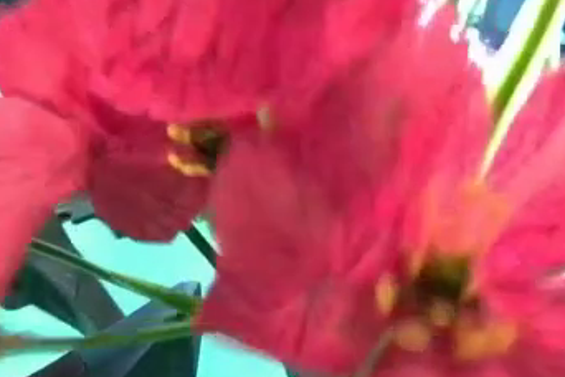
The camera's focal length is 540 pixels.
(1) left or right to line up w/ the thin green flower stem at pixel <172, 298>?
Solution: Left.
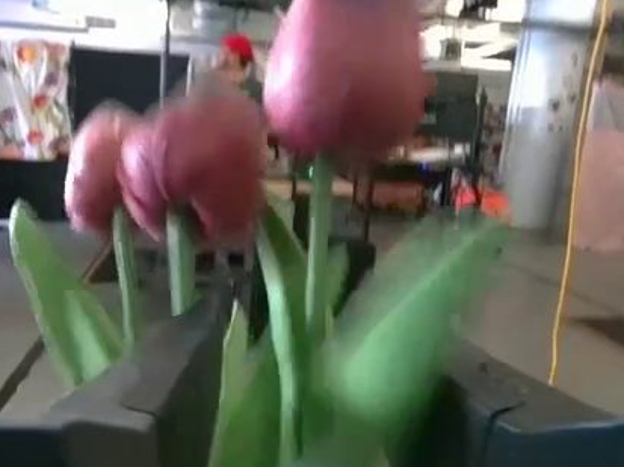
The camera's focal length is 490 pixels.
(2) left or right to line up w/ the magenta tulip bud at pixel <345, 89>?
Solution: Right.
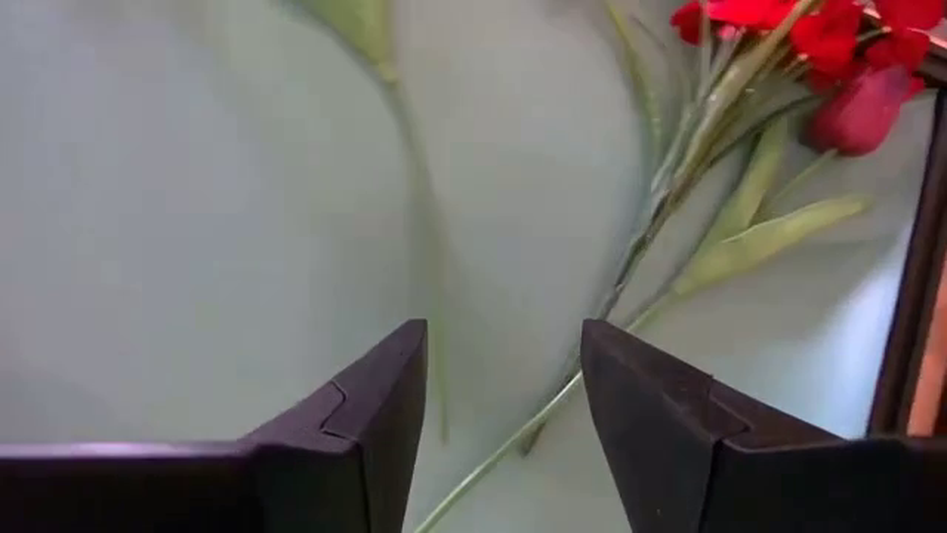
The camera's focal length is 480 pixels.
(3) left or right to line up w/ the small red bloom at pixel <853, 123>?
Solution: Right.
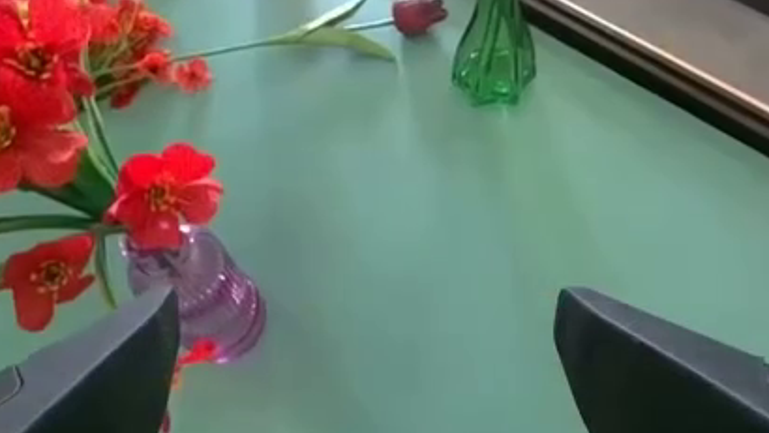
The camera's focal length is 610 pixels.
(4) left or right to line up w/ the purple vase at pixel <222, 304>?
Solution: Left.
